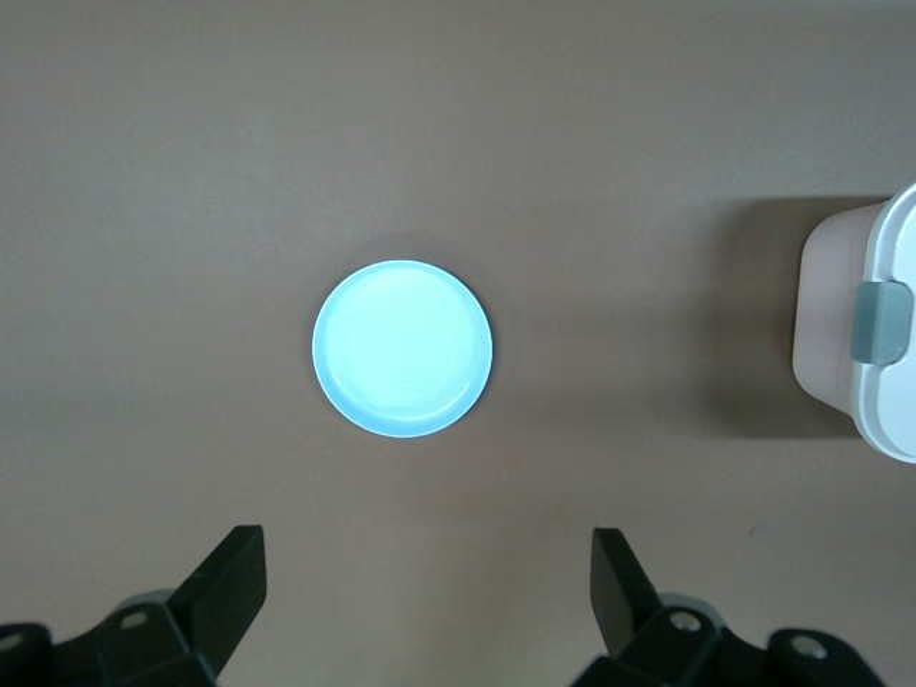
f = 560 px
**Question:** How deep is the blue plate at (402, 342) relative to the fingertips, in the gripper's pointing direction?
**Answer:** 16.9 inches in the pointing direction.

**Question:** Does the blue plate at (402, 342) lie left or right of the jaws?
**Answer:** Easy: left.

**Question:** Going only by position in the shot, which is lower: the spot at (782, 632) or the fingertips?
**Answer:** The spot at (782, 632) is lower in the shot.

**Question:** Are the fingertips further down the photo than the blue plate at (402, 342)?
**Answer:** Yes.

